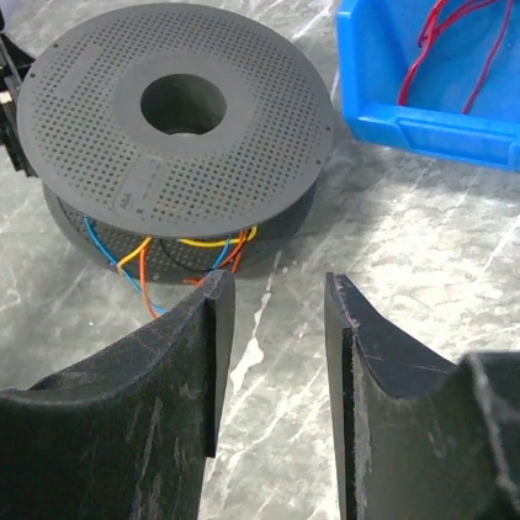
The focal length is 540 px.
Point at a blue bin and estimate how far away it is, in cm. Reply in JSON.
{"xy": [457, 132], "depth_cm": 32.3}
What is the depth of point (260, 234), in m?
0.41
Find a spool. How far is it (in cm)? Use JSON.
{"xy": [179, 113], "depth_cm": 37.7}
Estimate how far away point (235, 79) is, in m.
0.36
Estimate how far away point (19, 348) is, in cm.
45.8
